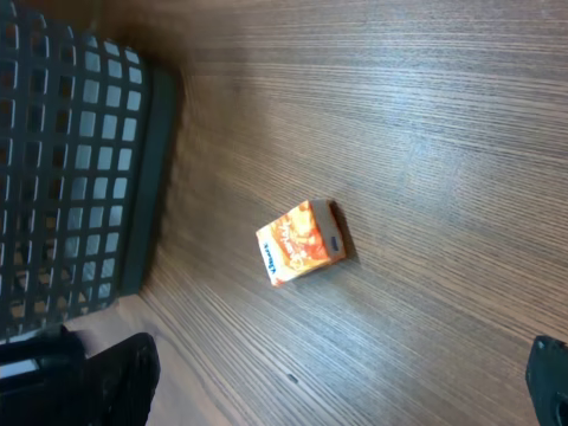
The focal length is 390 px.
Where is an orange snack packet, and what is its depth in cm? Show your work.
Location: (301, 243)
Opposite edges: (289, 213), (312, 269)
Size in the image = sqrt((312 - 289)**2 + (269 - 213)**2) = 61 px
Physical size ~ 4.9 cm
Depth = focal length * physical size / size in the image = 390 * 4.9 / 61 = 31.3 cm
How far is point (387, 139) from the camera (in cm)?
29.0
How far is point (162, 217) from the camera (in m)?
0.50
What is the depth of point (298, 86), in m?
0.35
